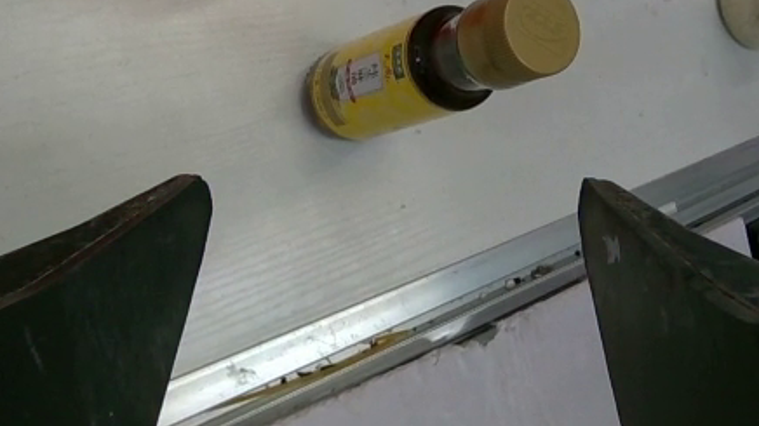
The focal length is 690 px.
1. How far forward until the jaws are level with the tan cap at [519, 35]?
5.7 cm.
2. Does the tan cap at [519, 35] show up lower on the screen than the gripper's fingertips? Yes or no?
No.
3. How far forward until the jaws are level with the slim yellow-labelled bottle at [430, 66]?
7.3 cm.
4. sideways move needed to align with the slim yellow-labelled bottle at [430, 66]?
Right: 1.0 cm.
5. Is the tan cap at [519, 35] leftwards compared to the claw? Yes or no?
No.
